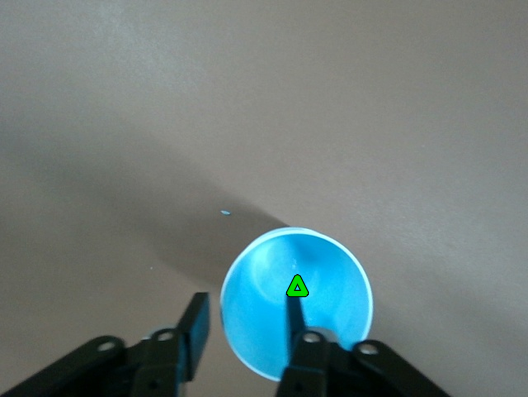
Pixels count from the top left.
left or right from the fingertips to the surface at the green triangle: right
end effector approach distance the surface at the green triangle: 9.6 centimeters
